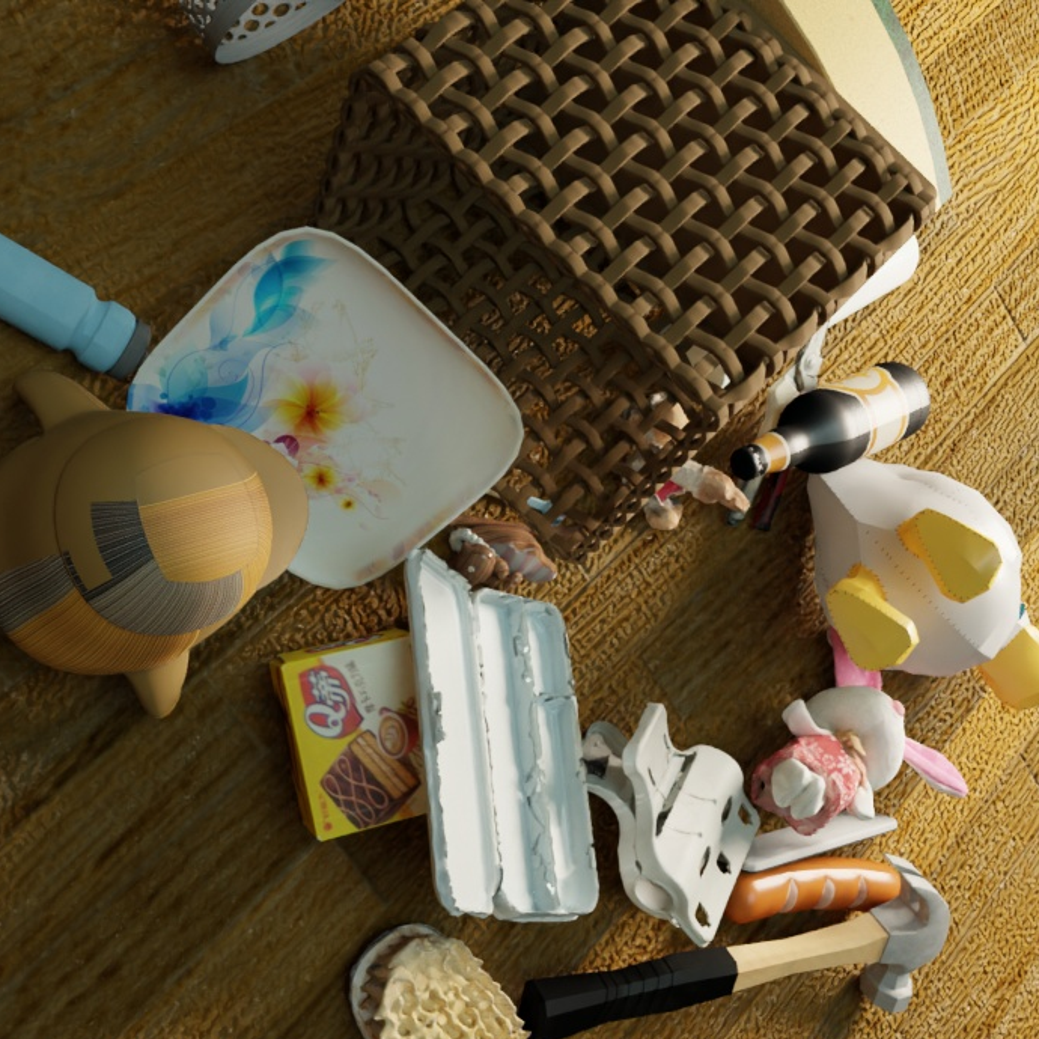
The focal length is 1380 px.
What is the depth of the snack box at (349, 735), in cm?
81.0
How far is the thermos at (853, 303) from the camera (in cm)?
102.8
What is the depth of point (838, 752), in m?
0.955
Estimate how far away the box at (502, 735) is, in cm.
82.2
